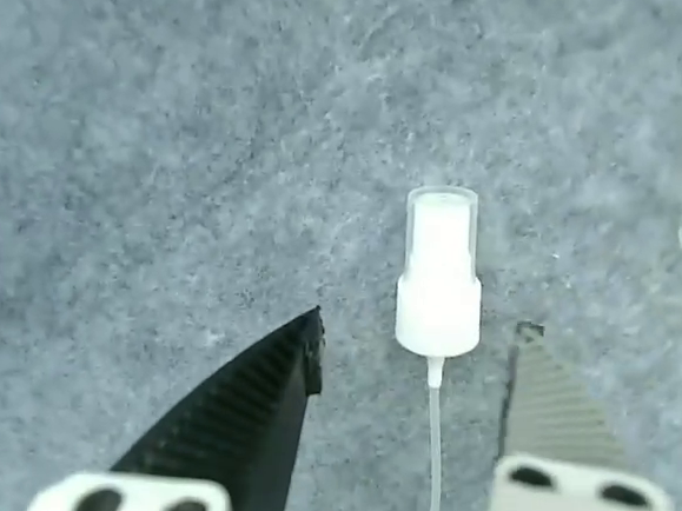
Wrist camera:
The spot at pixel (348, 210) is at a depth of 14.4 centimeters.
Relative to the camera, the spot at pixel (209, 439) sits at a depth of 8.9 centimeters.
From the lens, the spot at pixel (316, 271) is about 15.3 centimeters away.
The image puts the spot at pixel (657, 158) at a depth of 13.4 centimeters.
